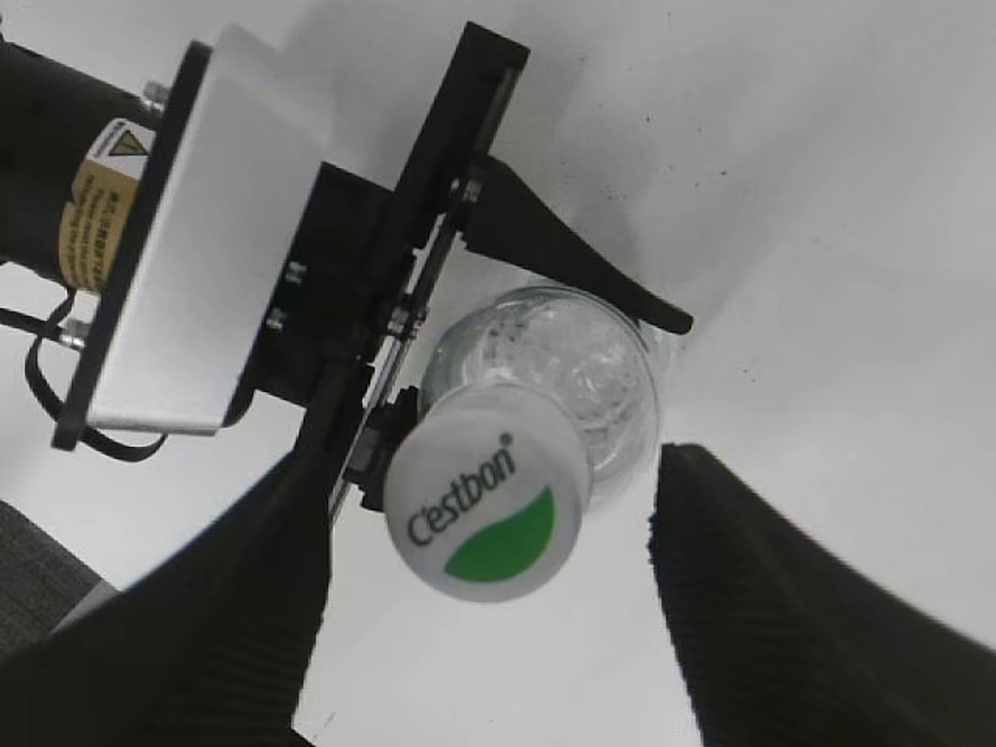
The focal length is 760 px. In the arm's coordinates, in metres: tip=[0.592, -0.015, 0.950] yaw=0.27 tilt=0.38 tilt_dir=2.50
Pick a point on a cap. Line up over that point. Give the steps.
Cap: at (487, 508)
Spot straight below the gripper: (494, 505)
Gap right in the picture ≈ 0.003 m
Gap up in the picture ≈ 0.006 m
Picture right, in the arm's axes = (cos(yaw), sin(yaw)) = (cos(0.27), sin(0.27)) = (0.964, 0.267)
Picture up, in the arm's axes = (-sin(yaw), cos(yaw)) = (-0.267, 0.964)
Move = gap right × picture right + gap up × picture up = 0.003 × (0.964, 0.267) + 0.006 × (-0.267, 0.964) = (0.001, 0.007) m
New position = tip + move = (0.592, -0.015) + (0.001, 0.007) = (0.593, -0.008) m
Distance to move = √(0.001² + 0.007²) = 0.007 m
Lined up already (within 0.02 m)? 0.007 < 0.02, so yes
